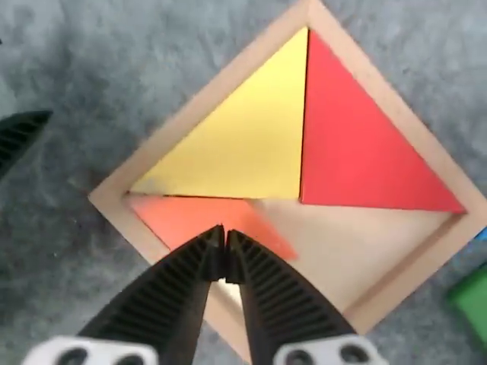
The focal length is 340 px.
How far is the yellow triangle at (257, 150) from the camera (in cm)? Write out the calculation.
Actual size ≈ 4.8 cm
Endpoints: (217, 107), (298, 194)
Size in the image = sqrt((298 - 217)^2 + (194 - 107)^2) = 119 px
Distance from the camera = focal length * actual size / size in the image = 340 * 4.8 / 119 = 13.7 cm
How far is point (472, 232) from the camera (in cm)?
14.5
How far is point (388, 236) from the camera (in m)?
0.151
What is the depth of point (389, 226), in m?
0.151
